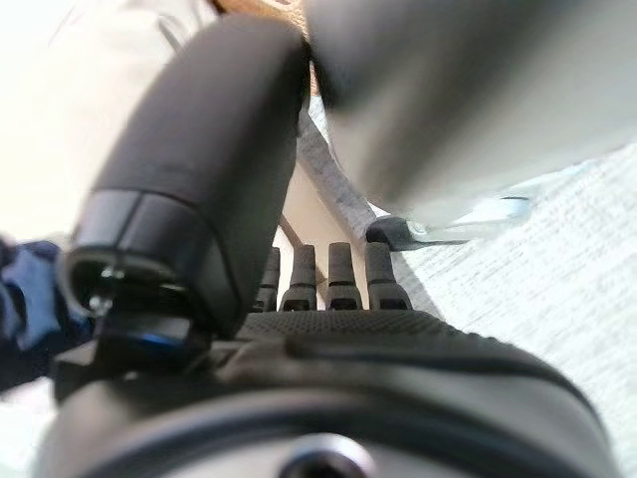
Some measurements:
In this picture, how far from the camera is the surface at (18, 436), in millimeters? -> 262 millimeters
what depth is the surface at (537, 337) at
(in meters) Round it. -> 0.58 meters
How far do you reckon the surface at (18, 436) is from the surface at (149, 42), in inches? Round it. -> 18 inches
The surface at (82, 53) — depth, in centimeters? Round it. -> 36 centimeters
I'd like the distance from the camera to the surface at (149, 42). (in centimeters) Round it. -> 39 centimeters
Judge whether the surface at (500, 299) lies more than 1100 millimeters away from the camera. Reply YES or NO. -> NO
